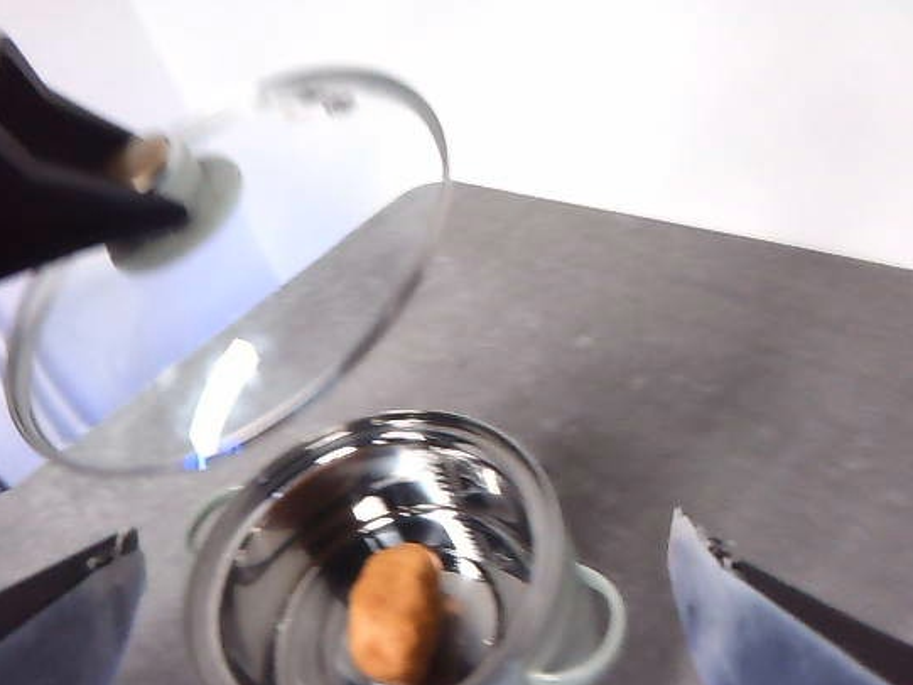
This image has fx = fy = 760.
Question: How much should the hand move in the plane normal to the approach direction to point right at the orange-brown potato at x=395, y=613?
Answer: 1.0 cm to the left / 21.2 cm down

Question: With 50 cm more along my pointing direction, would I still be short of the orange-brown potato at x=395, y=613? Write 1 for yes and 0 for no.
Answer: 0

